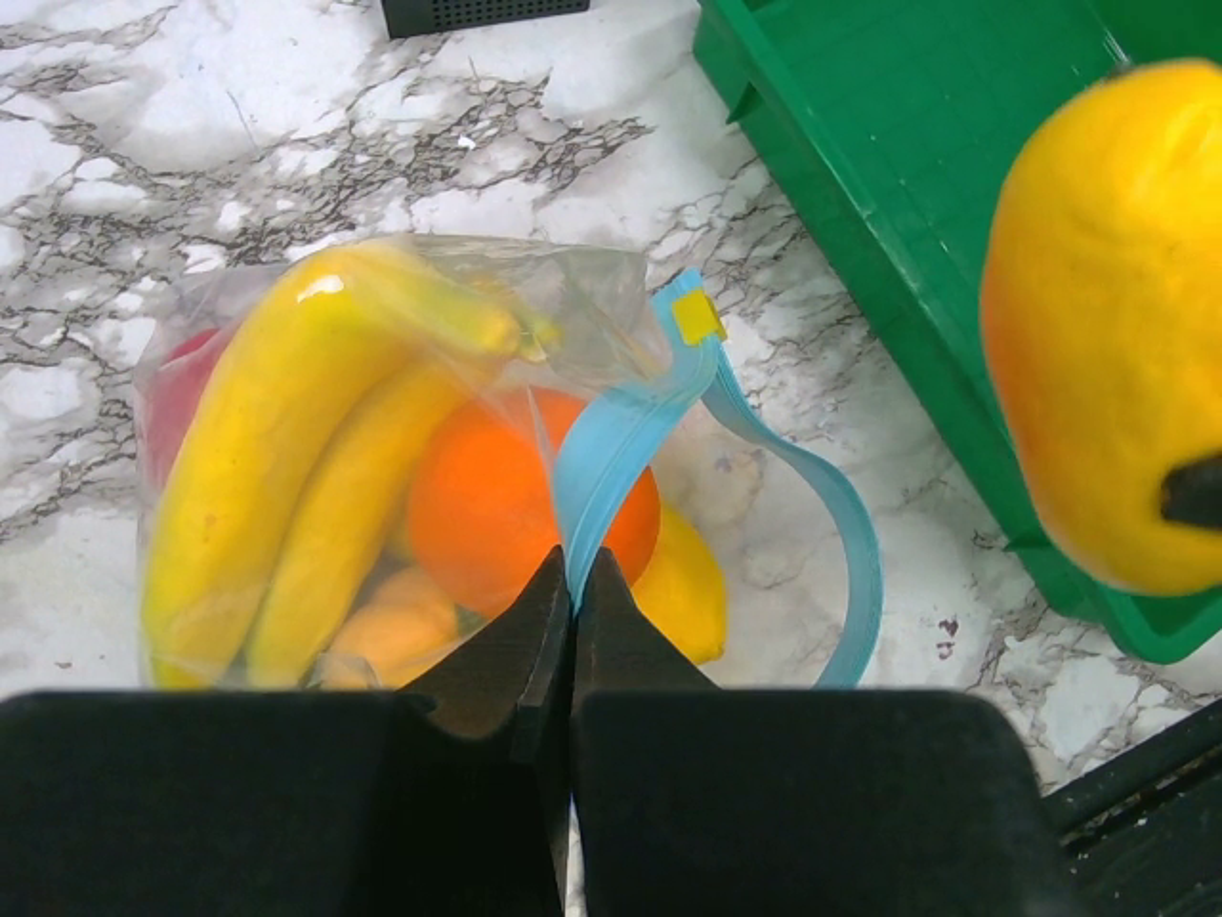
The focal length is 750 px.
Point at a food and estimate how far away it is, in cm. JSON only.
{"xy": [1100, 295], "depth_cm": 13.1}
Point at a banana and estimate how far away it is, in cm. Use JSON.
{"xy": [354, 497], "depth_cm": 21.6}
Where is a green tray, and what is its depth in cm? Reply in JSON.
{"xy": [888, 113], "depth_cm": 38.7}
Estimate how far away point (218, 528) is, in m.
0.200
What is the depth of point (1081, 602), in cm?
34.0
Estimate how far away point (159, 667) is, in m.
0.218
